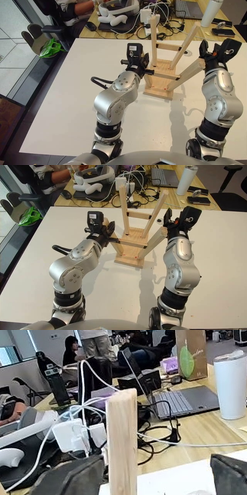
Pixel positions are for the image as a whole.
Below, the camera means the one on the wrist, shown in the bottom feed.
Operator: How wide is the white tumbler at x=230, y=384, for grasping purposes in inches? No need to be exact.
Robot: 3 inches
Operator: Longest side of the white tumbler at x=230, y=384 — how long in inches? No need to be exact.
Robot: 7 inches
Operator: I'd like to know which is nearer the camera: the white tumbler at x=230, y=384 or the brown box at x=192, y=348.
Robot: the white tumbler
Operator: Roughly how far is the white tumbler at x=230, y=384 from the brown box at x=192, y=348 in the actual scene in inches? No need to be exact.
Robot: 26 inches
